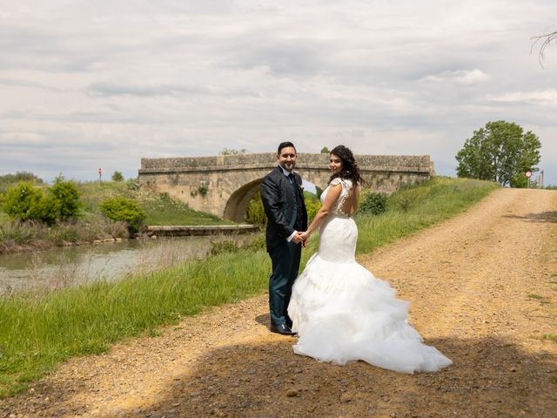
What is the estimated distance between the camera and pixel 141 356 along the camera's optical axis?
5094mm

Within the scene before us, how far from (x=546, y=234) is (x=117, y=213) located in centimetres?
2260

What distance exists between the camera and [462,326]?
5781 millimetres

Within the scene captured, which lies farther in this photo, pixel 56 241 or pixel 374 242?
pixel 56 241

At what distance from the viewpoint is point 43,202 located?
1062 inches

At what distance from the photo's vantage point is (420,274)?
28.4 ft

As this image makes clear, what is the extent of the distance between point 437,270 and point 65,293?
18.1ft

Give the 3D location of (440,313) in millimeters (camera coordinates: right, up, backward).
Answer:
(1808, -1168, -6312)

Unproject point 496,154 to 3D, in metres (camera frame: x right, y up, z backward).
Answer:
(17.87, 4.46, -46.44)

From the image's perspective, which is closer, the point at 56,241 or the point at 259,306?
the point at 259,306

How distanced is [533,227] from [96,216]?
22.4 meters

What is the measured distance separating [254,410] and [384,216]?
11869 mm

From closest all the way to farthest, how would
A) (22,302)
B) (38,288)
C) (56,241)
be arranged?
(22,302) < (38,288) < (56,241)

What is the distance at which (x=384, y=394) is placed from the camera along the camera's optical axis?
3.97 meters

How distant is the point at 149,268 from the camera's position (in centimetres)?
942

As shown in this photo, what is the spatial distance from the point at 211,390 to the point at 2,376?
5.75ft

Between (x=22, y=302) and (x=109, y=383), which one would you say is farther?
(x=22, y=302)

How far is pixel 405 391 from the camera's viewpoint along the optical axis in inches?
159

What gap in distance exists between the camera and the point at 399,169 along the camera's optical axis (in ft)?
90.5

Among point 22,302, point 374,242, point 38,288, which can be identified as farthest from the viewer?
point 374,242

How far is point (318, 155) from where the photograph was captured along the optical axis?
30594 millimetres

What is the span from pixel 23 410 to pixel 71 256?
19108mm

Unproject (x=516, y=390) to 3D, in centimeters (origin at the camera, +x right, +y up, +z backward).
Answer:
(172, -131, -410)
